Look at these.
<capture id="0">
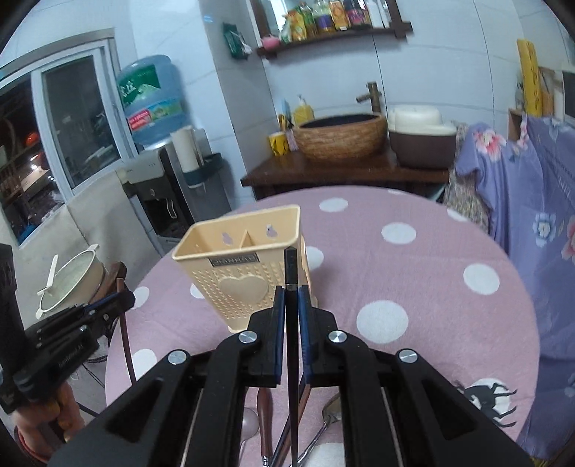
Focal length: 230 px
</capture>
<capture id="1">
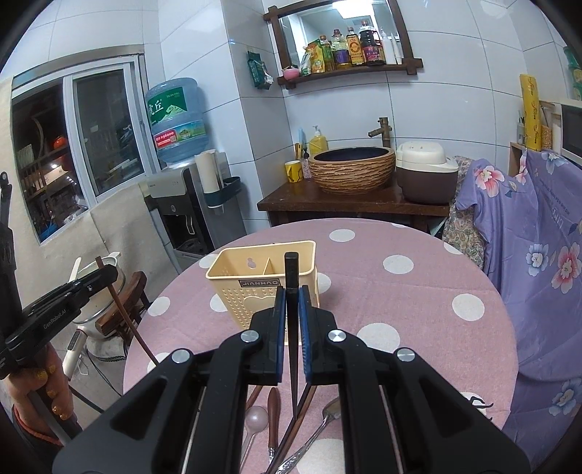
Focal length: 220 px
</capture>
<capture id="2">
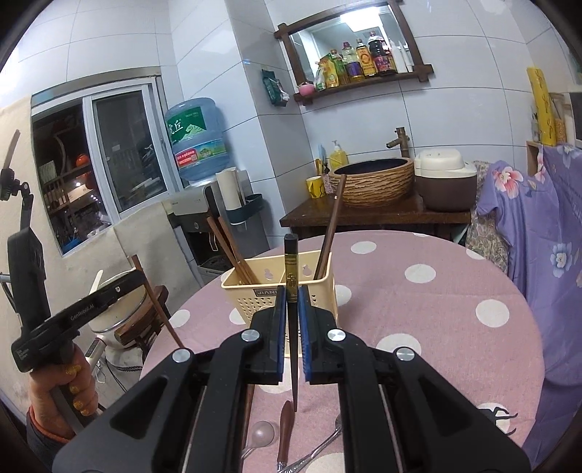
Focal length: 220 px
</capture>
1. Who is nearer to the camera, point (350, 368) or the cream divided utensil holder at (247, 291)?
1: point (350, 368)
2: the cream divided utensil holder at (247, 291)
1
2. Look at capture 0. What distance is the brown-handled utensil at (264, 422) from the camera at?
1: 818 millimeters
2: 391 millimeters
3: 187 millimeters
3
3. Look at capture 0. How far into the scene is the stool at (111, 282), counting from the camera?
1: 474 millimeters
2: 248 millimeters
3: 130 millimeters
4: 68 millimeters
1
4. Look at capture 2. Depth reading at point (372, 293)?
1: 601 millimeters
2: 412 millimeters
2
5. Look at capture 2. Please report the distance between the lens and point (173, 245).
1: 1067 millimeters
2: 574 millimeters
1
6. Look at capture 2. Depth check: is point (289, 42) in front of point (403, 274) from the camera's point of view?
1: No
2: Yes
1
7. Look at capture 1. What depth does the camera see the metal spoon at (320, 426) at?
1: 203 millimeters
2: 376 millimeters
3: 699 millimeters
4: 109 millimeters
1
